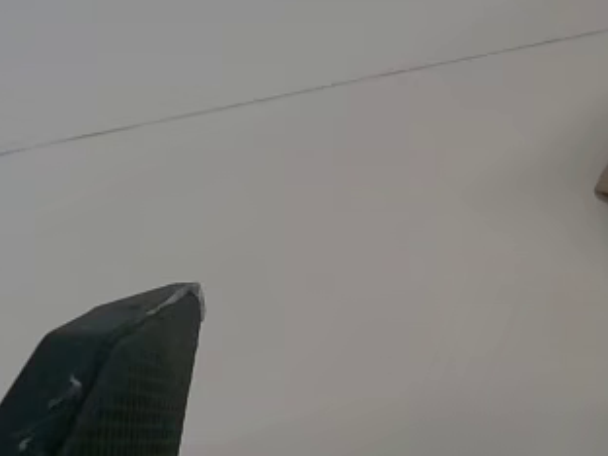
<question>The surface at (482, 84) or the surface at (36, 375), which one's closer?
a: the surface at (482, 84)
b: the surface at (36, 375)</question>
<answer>b</answer>
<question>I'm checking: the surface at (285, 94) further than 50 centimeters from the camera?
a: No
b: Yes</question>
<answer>a</answer>
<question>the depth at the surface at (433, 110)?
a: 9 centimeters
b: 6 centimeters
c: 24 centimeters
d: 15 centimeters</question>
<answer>c</answer>
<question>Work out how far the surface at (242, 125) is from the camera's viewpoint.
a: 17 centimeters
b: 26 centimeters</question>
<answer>b</answer>
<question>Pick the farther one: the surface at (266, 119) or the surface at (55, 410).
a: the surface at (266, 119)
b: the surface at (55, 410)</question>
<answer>a</answer>
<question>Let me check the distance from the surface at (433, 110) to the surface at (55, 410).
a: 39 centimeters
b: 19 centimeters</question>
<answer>b</answer>
